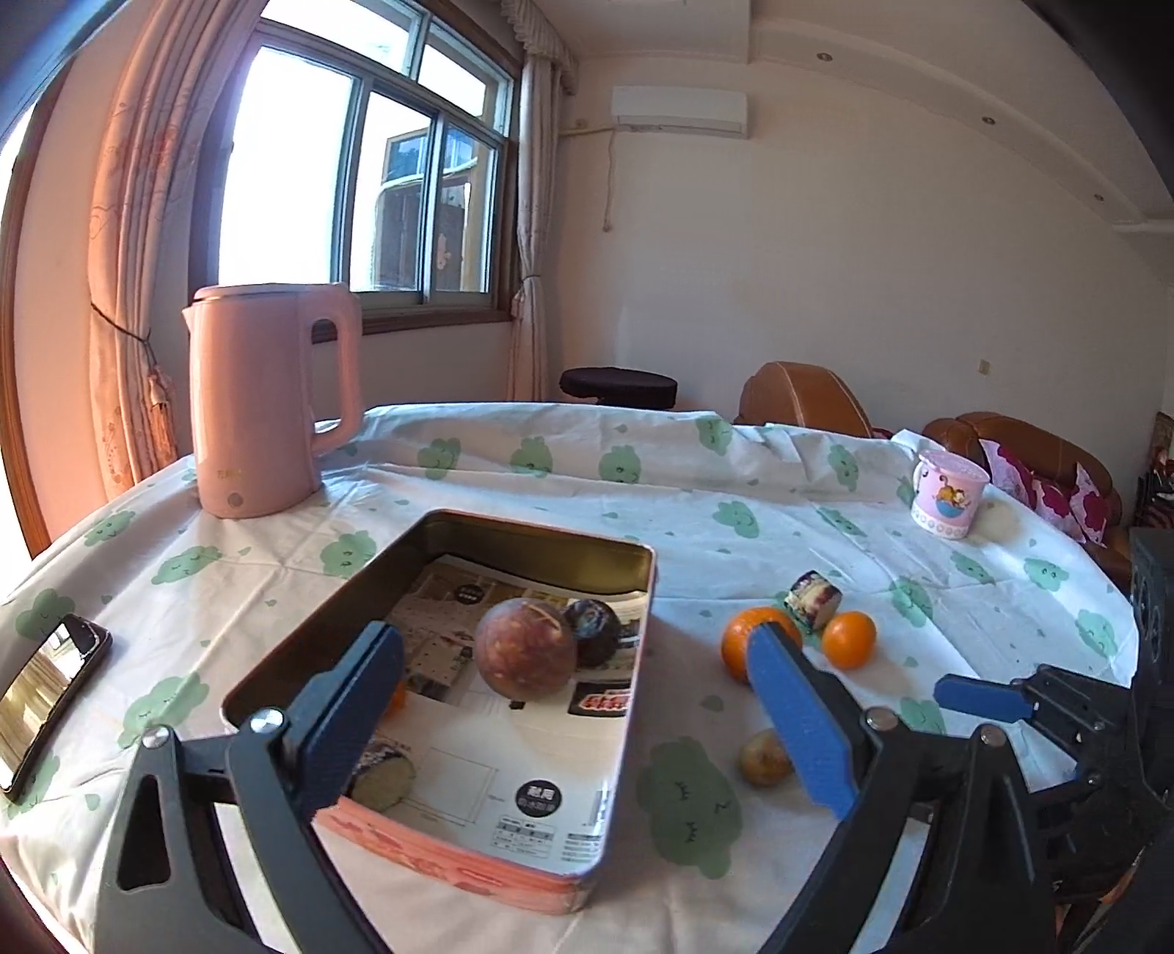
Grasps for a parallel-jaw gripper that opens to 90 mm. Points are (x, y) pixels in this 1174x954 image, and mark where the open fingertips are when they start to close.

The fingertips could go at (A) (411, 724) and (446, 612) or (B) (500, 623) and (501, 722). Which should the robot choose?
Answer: B

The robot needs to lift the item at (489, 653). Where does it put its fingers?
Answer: [[457, 634], [596, 707]]

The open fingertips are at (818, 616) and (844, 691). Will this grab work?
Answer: No

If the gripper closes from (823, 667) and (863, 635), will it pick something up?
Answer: Yes

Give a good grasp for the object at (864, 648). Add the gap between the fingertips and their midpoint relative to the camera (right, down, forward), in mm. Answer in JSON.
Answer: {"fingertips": [[792, 651], [890, 649]], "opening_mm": 76, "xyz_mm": [166, 91, 228]}

